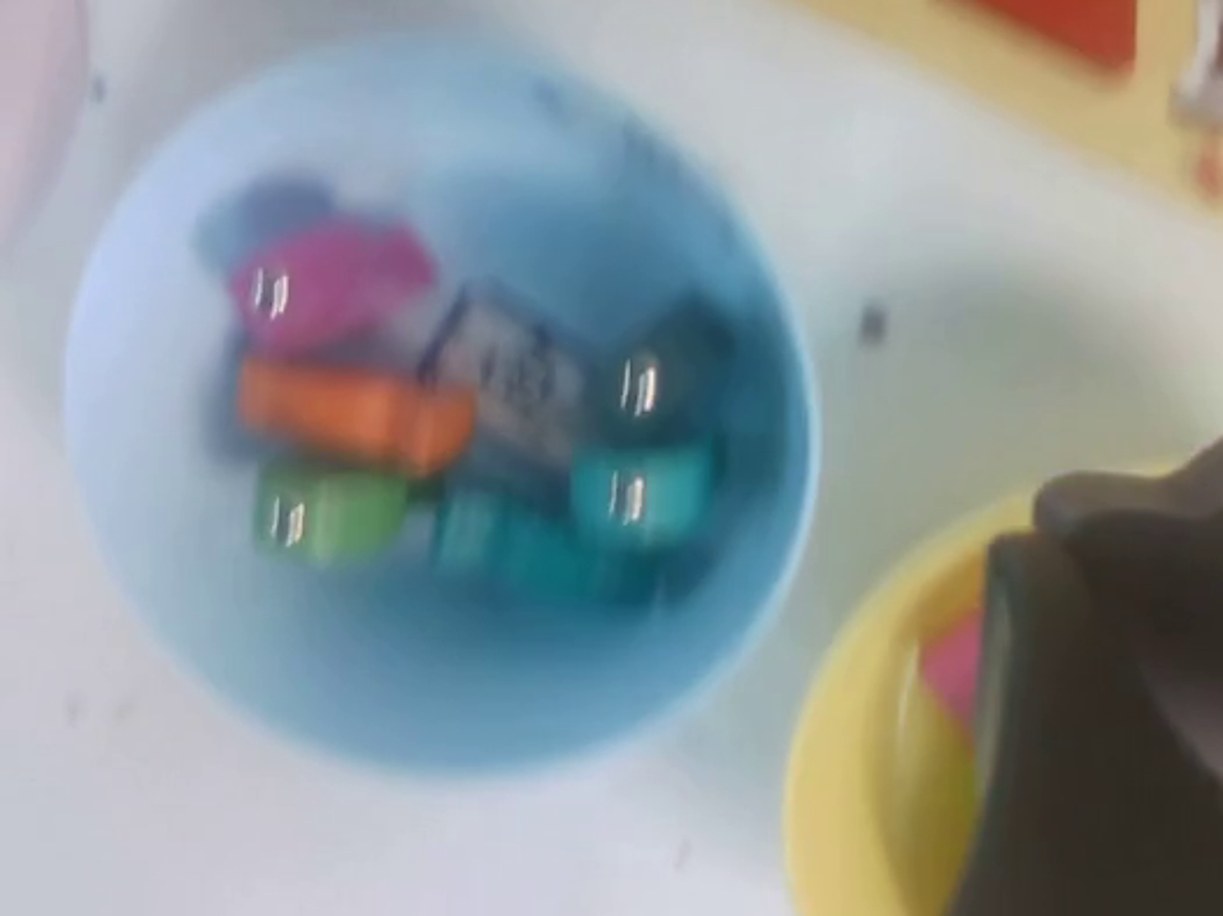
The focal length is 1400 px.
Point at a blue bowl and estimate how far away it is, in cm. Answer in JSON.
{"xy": [166, 568], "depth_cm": 23.2}
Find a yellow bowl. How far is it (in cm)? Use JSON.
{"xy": [847, 775], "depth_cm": 24.1}
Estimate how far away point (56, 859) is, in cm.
29.4
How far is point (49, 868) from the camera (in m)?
0.295
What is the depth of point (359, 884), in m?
0.284
